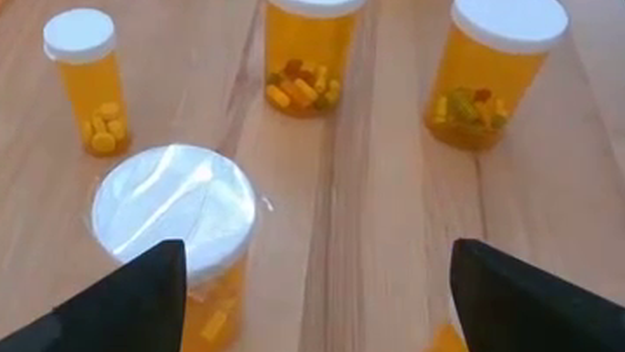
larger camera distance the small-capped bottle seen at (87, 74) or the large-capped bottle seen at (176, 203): small-capped bottle
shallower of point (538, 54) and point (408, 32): point (538, 54)
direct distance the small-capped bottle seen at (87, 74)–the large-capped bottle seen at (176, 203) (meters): 0.09
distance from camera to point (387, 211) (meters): 0.24
